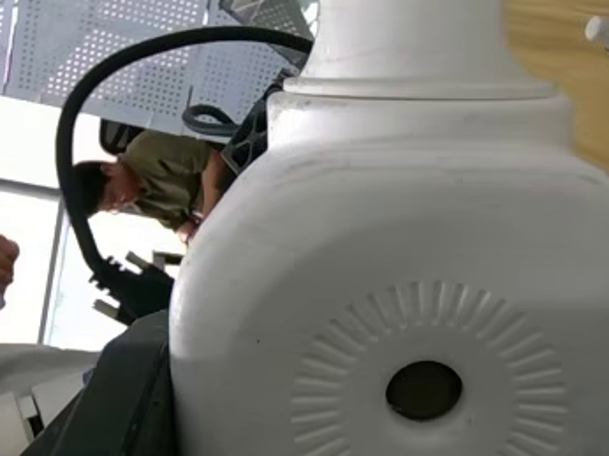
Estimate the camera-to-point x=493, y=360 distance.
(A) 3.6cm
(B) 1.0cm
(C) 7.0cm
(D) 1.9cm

C

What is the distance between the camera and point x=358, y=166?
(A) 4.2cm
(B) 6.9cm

B

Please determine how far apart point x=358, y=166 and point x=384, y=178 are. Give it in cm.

0.3cm.

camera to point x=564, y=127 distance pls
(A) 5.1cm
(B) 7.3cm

B

